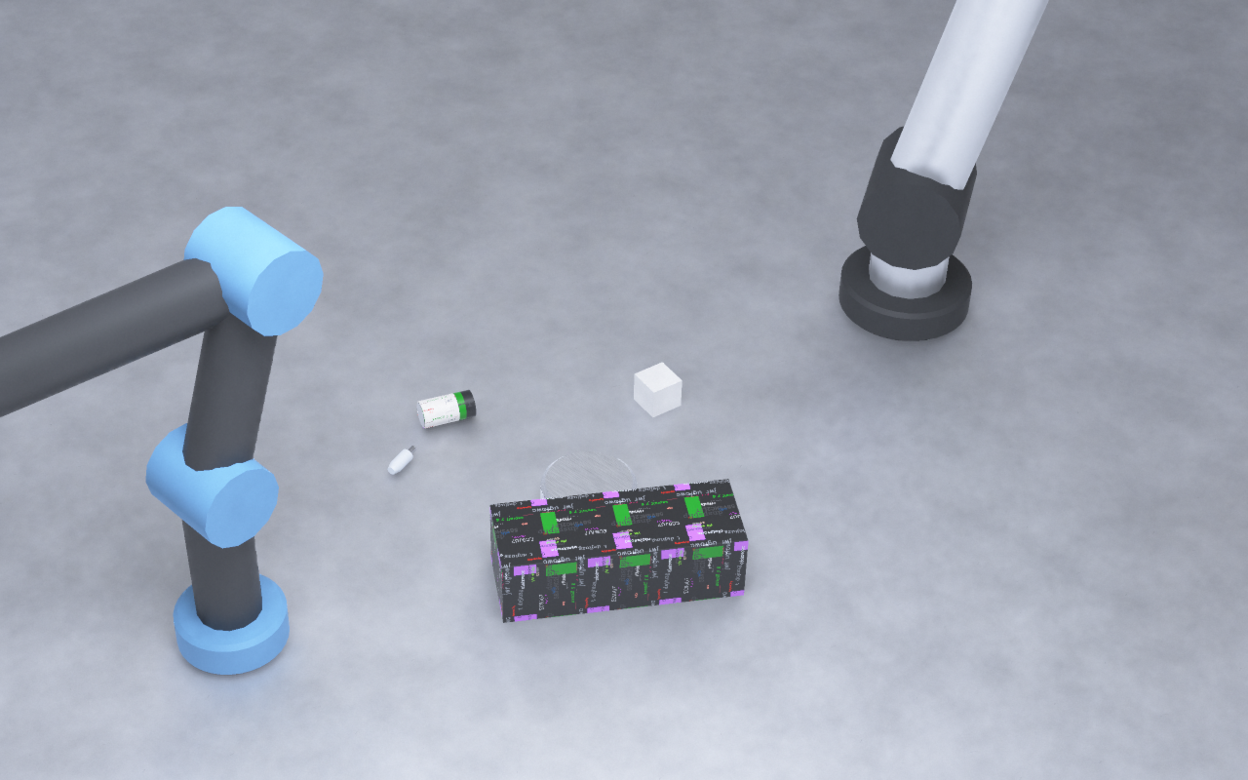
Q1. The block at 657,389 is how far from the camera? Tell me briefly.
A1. Depth: 1.96 metres.

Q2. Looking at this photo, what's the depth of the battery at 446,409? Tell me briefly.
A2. The depth is 1.95 metres.

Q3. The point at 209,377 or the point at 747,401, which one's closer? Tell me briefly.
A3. The point at 209,377, I think.

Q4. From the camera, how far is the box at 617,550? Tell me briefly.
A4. I'd say 1.75 metres.

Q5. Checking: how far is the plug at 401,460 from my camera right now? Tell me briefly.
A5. Roughly 1.91 metres from the viewpoint.

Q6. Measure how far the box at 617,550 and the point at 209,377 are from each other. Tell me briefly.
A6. Around 0.38 metres, point to point.

